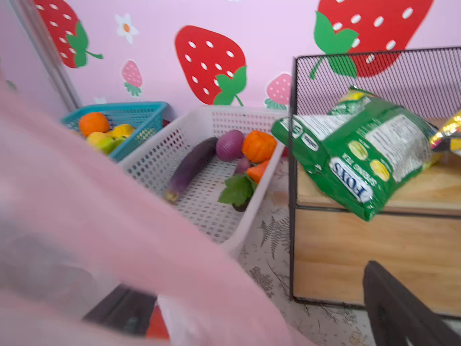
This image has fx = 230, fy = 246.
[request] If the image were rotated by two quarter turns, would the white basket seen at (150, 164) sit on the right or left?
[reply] right
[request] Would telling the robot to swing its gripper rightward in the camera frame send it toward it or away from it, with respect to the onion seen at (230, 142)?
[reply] away from it
